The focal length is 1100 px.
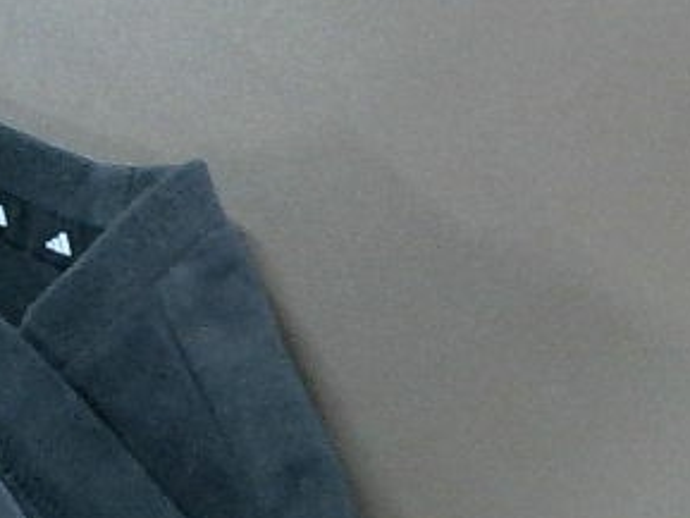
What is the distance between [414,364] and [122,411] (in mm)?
60

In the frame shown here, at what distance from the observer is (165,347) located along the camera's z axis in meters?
0.223

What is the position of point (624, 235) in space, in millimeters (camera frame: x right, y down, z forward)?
(56, -5, 231)

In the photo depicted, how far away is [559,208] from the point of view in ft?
0.759

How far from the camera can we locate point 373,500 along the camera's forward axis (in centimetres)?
22.6

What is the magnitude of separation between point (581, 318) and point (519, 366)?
0.016 metres

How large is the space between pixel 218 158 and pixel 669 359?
10.0cm

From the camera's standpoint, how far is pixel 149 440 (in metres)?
0.219

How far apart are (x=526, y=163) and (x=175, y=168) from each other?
0.072m

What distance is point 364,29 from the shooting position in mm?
234

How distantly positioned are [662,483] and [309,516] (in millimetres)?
70

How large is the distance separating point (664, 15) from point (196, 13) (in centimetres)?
9.6

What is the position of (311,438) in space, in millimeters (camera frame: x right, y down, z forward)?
(-7, 36, 222)

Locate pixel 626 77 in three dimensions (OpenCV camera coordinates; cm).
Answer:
(5.7, -3.7, 23.4)

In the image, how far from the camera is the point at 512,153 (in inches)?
9.14

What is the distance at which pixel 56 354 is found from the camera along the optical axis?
22.2 cm

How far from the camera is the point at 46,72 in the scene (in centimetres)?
23.2

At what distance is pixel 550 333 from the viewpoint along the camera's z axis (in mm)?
229
